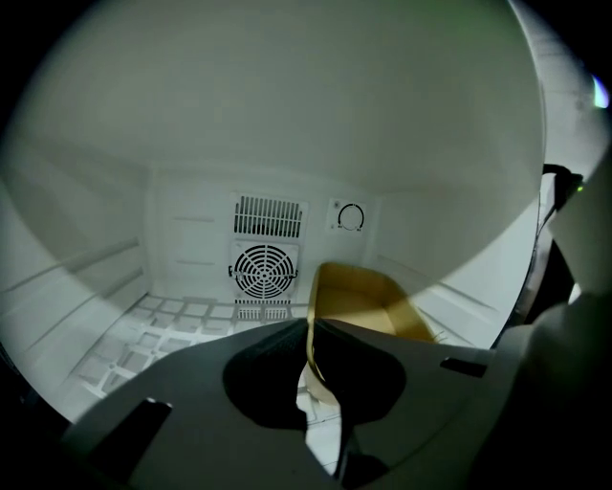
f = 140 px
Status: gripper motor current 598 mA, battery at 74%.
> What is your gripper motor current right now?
598 mA
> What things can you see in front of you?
Tan container, white grid shelf, fan grille, vent, dial
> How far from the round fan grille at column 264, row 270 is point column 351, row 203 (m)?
0.165
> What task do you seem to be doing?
Moving a tan container into or out of a white fridge-like compartment.
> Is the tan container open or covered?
Open
